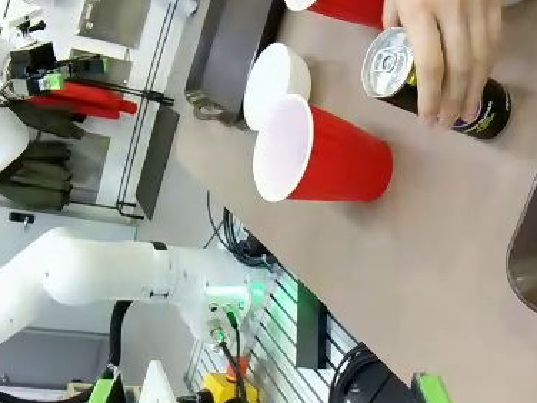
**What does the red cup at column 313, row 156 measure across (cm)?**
about 8.1 cm

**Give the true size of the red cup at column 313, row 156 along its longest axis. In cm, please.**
about 12.9 cm

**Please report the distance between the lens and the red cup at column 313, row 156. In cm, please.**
about 41.9 cm

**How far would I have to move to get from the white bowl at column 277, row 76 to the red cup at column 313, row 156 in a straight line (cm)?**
about 21.8 cm

